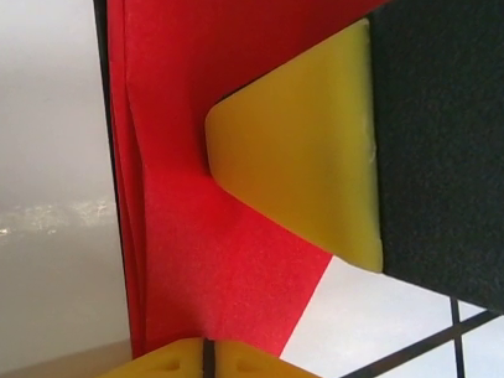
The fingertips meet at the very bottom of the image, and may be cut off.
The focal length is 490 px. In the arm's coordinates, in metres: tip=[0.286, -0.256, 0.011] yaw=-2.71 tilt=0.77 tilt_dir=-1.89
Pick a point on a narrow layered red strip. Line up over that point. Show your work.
Narrow layered red strip: pixel (218, 35)
Spot straight below the gripper: (197, 359)
Gap right in the picture ≈ 0.004 m
Gap up in the picture ≈ 0.066 m
Picture right, in the arm's axes = (cos(yaw), sin(yaw)) = (cos(-2.71), sin(-2.71)) = (-0.908, -0.418)
Picture up, in the arm's axes = (-sin(yaw), cos(yaw)) = (0.418, -0.908)
Move = gap right × picture right + gap up × picture up = 0.004 × (-0.908, -0.418) + 0.066 × (0.418, -0.908) = (0.024, -0.062) m
Goal = tip + move = (0.286, -0.256) + (0.024, -0.062) = (0.310, -0.318) m
Distance to move = √(0.024² + (-0.062)²) = 0.066 m
Lined up already (within 0.02 m)? 0.066 ≥ 0.02, so no
